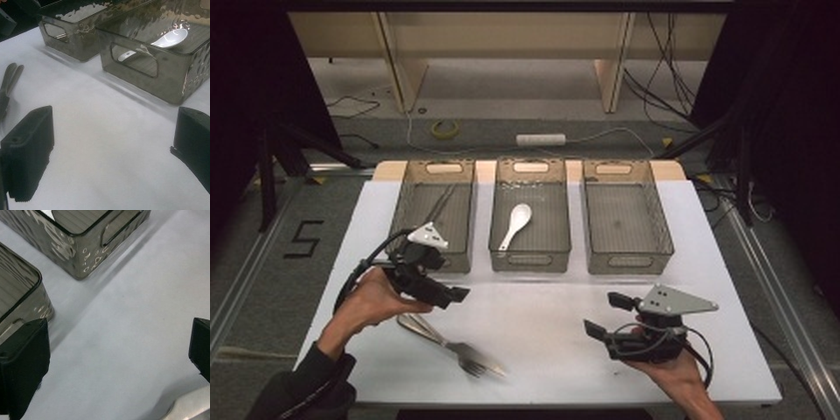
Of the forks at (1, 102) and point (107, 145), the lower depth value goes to point (107, 145).
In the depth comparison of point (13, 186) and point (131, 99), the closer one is point (13, 186).
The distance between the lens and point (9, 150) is 63 millimetres.
